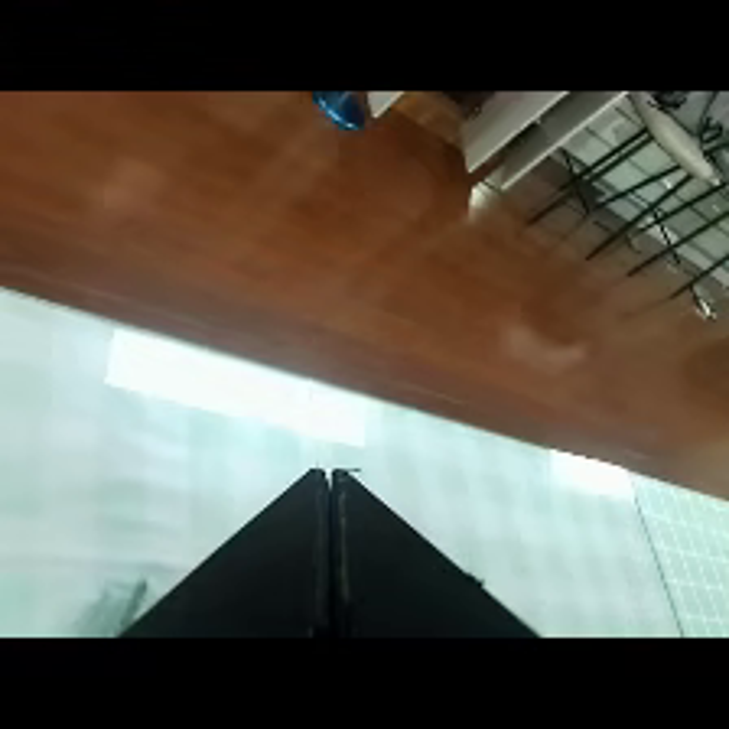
Depth to the surface at column 317, row 421, please.
A) 741mm
B) 470mm
Answer: A
Report the point-to-point distance between the surface at column 89, row 528 and the surface at column 434, row 427.
A) 138mm
B) 242mm
C) 426mm
Answer: C
Give the depth of the surface at column 603, row 493 relative to the camera.
A) 1790mm
B) 1046mm
C) 357mm
D) 611mm
Answer: B
Depth estimate for the surface at column 89, row 528, please.
A) 353mm
B) 540mm
Answer: B
What's the distance from my viewpoint to the surface at column 434, row 427?
A) 860mm
B) 395mm
Answer: A
What is the depth value of the surface at column 200, row 509?
A) 73mm
B) 608mm
C) 300mm
D) 147mm
Answer: B
What is the distance between the camera and the surface at column 115, row 392?
A) 608mm
B) 289mm
Answer: A
